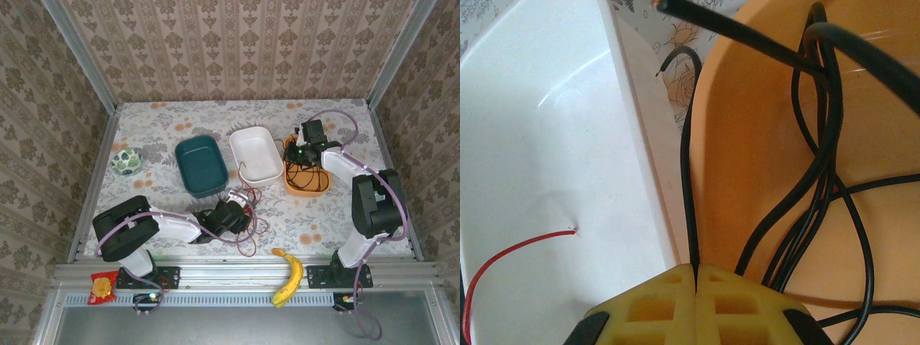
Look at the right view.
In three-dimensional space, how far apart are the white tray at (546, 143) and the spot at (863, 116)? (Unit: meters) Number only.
0.234
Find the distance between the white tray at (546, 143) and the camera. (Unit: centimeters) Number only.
24.0
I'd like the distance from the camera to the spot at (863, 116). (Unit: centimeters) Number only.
13.5
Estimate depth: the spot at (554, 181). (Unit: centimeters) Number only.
23.6
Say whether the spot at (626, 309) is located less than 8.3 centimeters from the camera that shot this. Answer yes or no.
yes
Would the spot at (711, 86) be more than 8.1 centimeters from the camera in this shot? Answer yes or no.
yes
